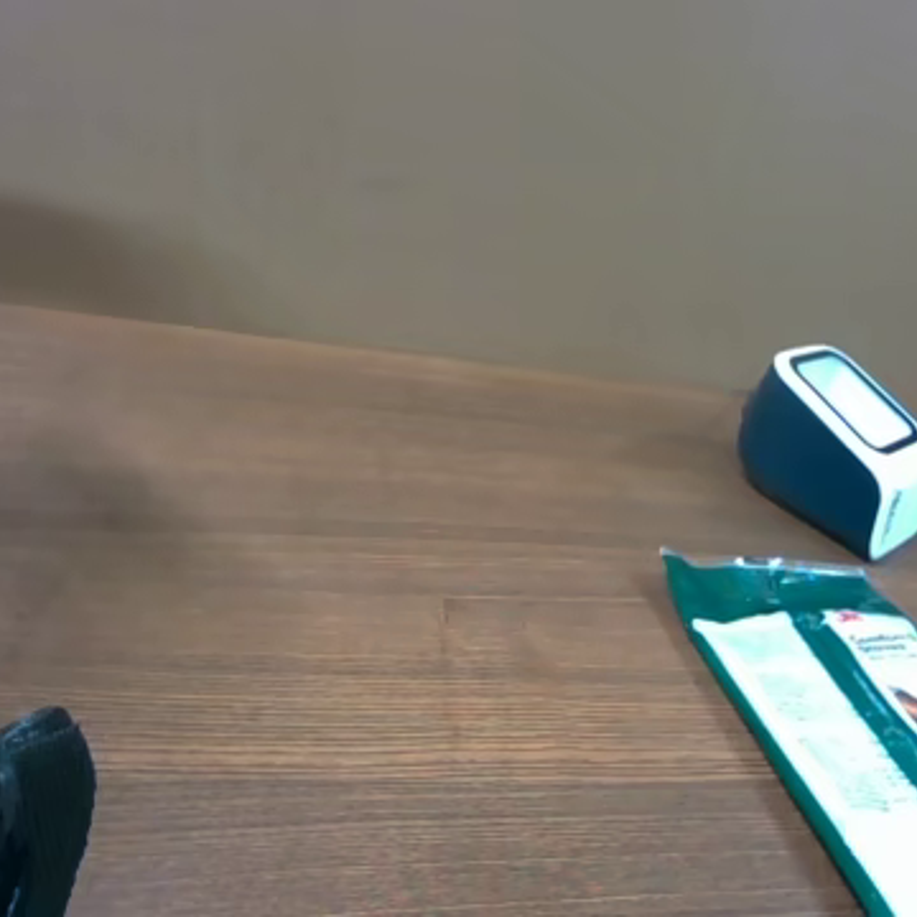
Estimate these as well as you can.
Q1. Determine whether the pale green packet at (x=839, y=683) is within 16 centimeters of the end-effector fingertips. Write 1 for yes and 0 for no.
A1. 0

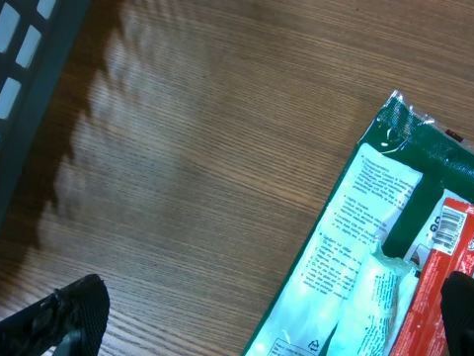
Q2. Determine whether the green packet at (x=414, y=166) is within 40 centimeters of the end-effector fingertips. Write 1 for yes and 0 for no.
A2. 1

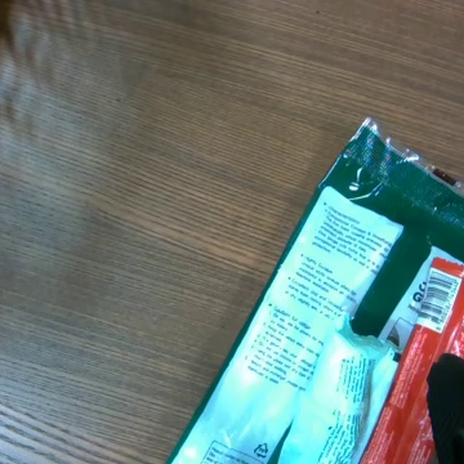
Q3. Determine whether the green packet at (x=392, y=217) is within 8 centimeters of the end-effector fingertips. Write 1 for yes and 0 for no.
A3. 0

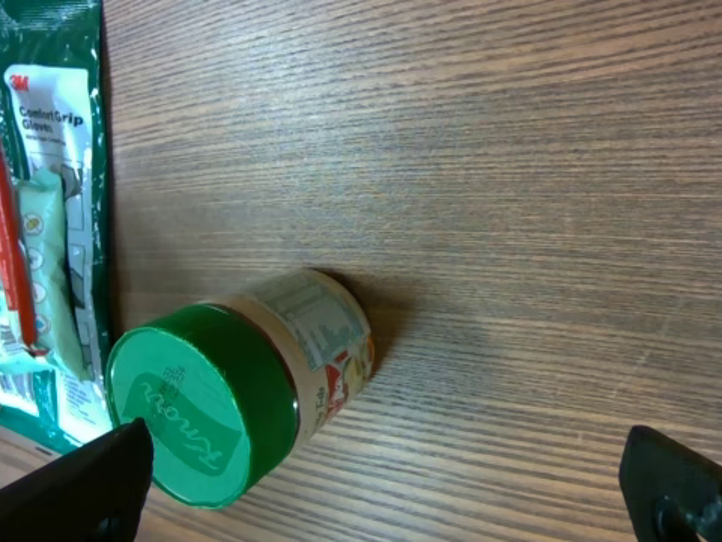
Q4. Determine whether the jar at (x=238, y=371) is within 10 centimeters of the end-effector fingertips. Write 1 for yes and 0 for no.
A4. 1

